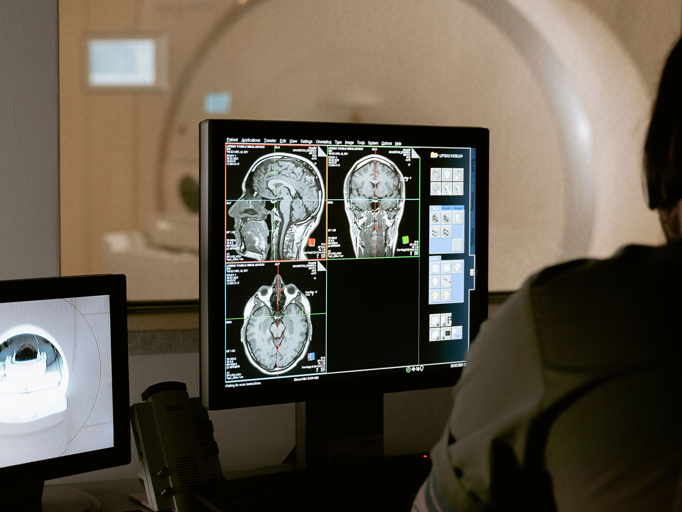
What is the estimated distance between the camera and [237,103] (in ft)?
5.16

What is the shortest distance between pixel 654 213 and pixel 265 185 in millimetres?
1105

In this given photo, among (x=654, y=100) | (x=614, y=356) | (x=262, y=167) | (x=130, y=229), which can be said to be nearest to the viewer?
(x=614, y=356)

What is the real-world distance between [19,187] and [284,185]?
1.82 feet

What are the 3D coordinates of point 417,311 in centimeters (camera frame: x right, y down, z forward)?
(14, 11, 140)

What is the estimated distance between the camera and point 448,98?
1709mm

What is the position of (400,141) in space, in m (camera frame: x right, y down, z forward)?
(0.11, -0.21, 1.36)

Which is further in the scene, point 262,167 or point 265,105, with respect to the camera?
point 265,105

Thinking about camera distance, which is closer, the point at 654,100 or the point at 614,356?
the point at 614,356

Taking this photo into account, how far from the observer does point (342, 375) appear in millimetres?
1358

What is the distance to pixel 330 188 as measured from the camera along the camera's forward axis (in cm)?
132

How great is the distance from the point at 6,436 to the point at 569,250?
1.31m

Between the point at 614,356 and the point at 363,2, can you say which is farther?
the point at 363,2

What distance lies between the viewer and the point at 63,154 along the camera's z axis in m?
1.47

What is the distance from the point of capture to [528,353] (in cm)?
60

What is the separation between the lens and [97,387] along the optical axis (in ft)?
4.06

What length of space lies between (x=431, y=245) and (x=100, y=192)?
0.67 meters

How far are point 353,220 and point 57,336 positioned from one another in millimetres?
535

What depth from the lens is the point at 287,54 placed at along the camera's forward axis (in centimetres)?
159

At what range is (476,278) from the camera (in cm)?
144

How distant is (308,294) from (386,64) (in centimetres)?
62

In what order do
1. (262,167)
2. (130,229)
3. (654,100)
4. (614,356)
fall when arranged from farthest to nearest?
(130,229) → (262,167) → (654,100) → (614,356)

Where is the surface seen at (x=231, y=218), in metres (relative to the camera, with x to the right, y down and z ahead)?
(-0.18, -0.06, 1.25)
